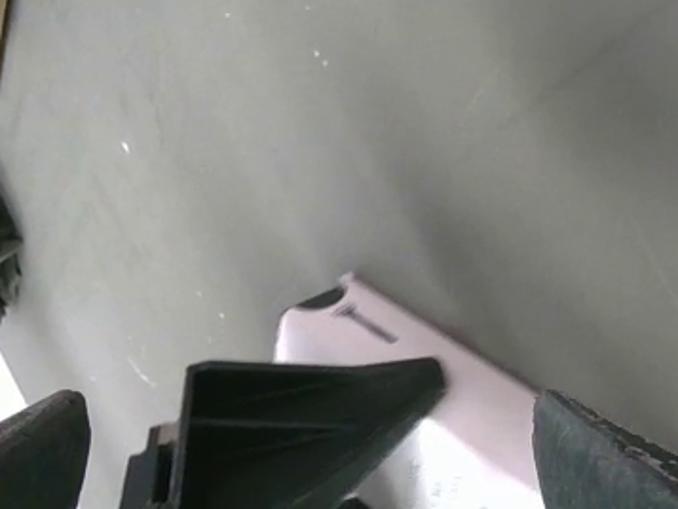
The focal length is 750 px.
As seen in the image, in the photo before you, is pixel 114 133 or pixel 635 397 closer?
pixel 635 397

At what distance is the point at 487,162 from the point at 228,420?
0.349ft

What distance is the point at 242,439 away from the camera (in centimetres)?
21.3

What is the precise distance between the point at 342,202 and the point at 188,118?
105 mm

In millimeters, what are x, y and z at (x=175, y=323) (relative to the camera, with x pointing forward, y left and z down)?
(437, 96, 41)

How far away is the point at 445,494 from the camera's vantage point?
22.4 centimetres

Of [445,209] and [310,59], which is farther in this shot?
[310,59]

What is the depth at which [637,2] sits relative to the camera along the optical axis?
0.17 meters

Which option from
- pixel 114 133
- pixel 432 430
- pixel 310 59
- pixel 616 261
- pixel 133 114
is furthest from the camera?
pixel 114 133

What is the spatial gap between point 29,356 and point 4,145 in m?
0.28

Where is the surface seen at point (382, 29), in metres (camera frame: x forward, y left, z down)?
(0.233, -0.013, -0.069)

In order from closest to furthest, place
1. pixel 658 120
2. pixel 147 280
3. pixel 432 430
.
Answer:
1. pixel 658 120
2. pixel 432 430
3. pixel 147 280

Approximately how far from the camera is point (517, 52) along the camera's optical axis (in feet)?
0.65

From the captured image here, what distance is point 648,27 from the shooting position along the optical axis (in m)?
0.17

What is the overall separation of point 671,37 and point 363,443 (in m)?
0.13

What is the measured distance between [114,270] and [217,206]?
165 mm

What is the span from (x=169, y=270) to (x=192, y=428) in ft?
0.72

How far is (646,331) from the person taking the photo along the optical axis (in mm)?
197

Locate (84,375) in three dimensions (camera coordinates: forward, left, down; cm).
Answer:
(63.1, 21.9, 10.4)

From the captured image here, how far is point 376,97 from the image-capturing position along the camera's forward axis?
0.24 metres

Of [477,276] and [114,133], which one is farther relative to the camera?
[114,133]

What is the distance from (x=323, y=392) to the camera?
229mm

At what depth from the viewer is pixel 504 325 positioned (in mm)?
235
